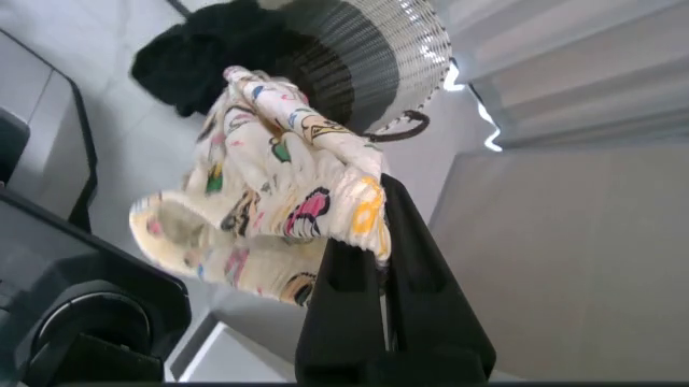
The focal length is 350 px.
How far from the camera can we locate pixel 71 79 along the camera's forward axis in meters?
0.736

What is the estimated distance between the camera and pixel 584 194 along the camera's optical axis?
3.426 ft

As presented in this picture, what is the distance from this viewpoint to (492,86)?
147.8 cm

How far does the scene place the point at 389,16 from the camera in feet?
2.576

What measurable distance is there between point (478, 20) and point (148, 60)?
3.774 feet

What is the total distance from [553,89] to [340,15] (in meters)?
0.983

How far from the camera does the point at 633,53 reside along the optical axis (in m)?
1.089

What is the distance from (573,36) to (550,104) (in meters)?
0.350

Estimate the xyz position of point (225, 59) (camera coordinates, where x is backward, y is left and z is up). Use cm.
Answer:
(-45.4, 15.2, 17.8)

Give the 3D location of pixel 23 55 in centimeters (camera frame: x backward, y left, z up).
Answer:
(-69.4, 64.4, 28.4)

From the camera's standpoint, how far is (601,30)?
1.045 metres

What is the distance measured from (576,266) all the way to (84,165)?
1.242 meters

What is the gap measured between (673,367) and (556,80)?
996 millimetres

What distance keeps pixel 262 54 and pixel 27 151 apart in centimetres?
56.1

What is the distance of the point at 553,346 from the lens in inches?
33.84

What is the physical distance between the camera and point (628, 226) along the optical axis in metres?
0.917

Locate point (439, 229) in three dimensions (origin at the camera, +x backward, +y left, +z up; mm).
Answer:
(-1297, -369, -129)

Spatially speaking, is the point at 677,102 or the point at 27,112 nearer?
the point at 27,112

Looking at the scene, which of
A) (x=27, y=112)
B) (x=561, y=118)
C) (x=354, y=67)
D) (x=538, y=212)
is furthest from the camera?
(x=561, y=118)

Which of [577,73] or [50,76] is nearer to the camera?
[50,76]

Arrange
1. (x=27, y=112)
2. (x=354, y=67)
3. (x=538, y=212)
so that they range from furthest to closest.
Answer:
1. (x=538, y=212)
2. (x=354, y=67)
3. (x=27, y=112)

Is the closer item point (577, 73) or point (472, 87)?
point (577, 73)

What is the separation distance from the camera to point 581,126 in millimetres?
1381
